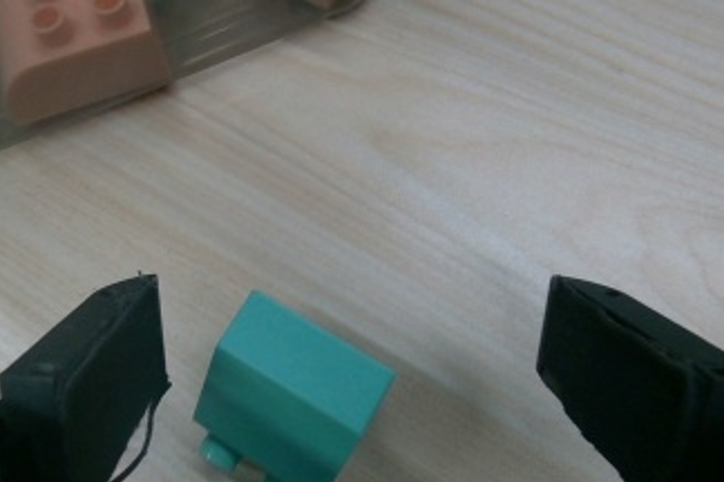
Width-wise, the teal brick seen at (296, 393) comes in at 3.3 cm.
The distance from the camera to the teal brick seen at (296, 393) is 9.5 cm.
